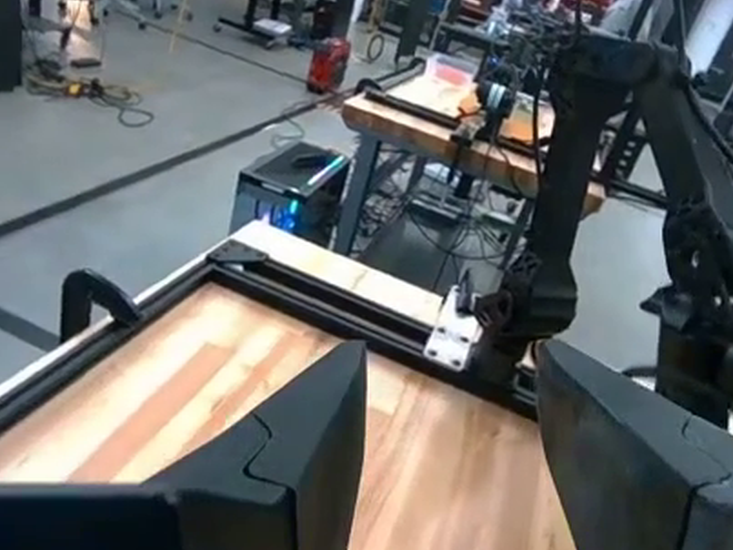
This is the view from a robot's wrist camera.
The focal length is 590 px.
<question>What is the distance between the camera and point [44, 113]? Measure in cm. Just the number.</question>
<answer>317.6</answer>
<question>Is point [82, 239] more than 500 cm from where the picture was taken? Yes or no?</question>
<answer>No</answer>
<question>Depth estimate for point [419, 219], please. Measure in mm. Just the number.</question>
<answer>2756</answer>
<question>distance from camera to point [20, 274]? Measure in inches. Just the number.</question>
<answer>80.3</answer>
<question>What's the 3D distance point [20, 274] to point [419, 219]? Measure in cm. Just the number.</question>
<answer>159.8</answer>
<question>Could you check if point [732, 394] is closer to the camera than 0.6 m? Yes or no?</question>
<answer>Yes</answer>
